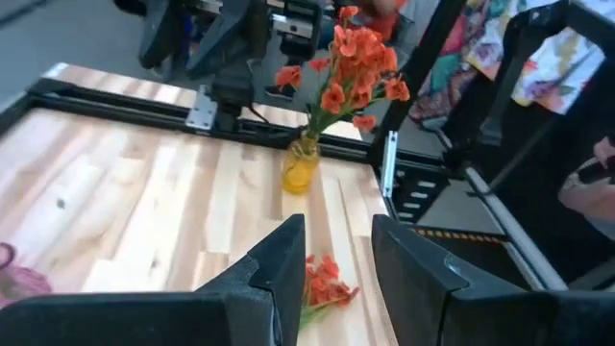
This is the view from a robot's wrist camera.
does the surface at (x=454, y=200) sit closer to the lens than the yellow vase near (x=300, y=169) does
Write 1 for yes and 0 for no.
0
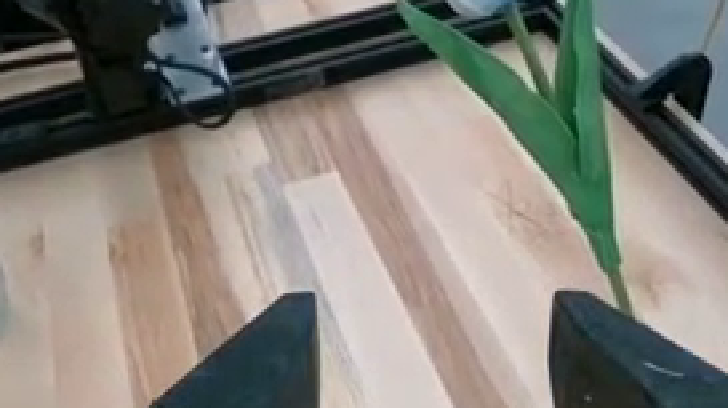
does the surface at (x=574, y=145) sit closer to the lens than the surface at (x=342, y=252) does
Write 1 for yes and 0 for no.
1
